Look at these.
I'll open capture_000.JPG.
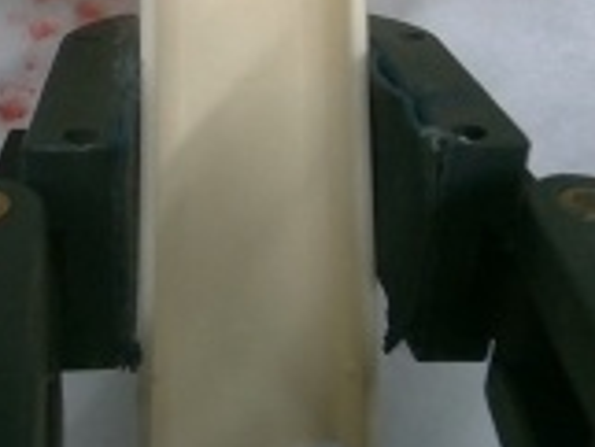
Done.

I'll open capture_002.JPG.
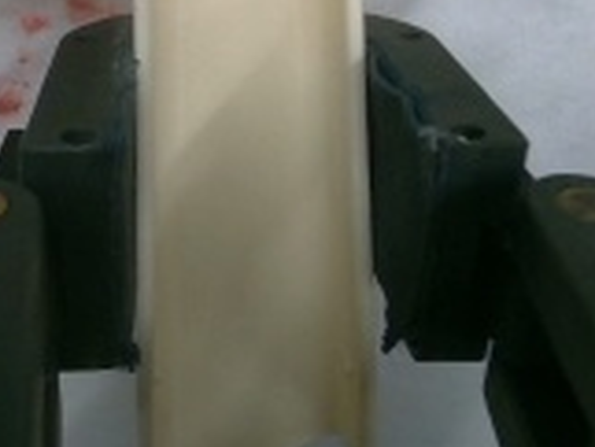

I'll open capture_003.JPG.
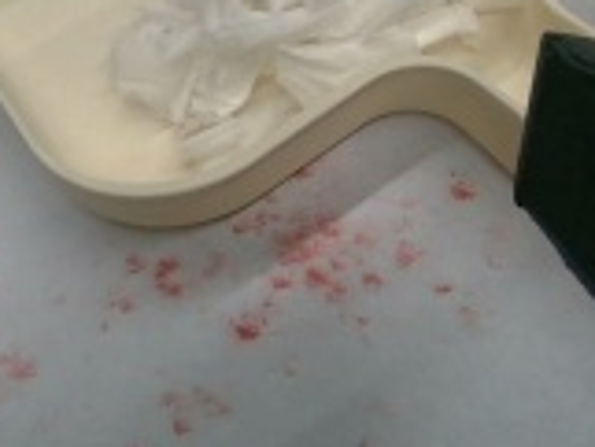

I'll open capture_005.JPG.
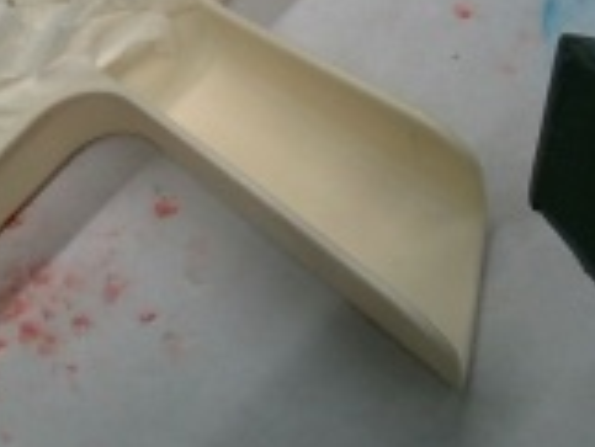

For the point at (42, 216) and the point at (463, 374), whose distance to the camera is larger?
The point at (42, 216)
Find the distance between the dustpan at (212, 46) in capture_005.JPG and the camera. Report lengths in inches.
6.3 inches
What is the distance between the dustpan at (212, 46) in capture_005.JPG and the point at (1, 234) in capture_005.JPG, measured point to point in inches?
2.3 inches
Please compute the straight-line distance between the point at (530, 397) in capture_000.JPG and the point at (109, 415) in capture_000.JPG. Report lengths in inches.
2.1 inches
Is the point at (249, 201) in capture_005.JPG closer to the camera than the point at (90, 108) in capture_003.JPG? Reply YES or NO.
YES
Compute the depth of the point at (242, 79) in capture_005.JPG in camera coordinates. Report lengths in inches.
6.2 inches
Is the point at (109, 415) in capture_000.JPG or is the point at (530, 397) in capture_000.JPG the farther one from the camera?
The point at (109, 415) in capture_000.JPG
